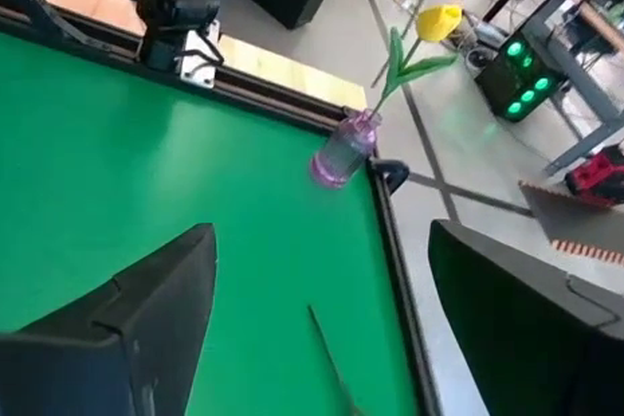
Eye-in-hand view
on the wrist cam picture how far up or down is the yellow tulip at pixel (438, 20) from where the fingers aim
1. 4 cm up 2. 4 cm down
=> 1. 4 cm up
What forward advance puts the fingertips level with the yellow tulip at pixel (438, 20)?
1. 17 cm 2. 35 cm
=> 2. 35 cm
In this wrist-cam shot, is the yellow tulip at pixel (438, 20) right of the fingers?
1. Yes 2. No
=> 1. Yes
